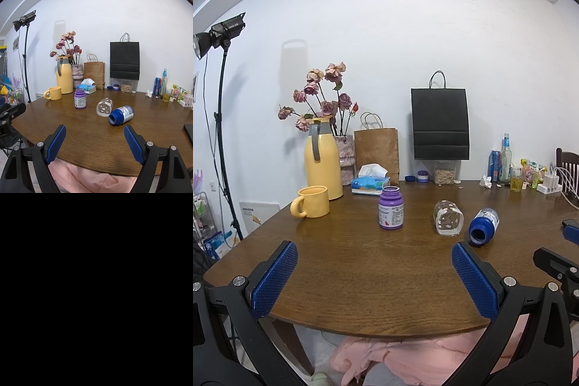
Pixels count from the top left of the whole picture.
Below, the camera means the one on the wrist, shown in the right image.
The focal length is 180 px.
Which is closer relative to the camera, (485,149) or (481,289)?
(481,289)

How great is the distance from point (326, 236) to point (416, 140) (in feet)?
1.803

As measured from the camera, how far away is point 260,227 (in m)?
0.442

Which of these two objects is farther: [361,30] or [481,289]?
[361,30]

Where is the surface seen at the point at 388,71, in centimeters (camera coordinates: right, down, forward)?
(2.1, -60.2, 76.7)

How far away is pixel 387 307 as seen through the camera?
231mm

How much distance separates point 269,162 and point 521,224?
125.3cm

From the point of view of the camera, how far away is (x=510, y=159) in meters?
0.816

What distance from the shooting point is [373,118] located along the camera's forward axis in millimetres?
850

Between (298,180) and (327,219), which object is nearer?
(327,219)

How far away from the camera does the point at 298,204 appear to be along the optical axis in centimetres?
51.5

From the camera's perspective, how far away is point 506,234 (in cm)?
38.8

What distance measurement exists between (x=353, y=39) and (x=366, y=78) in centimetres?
26.2

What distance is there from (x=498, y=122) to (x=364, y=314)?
103.0cm

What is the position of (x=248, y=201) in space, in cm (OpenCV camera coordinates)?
(-97.8, 6.8, 104.1)

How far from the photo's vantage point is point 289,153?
0.926 meters

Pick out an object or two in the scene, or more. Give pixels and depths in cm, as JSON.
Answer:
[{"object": "purple bottle", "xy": [391, 209], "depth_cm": 43.4}]

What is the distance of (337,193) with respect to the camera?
677 millimetres
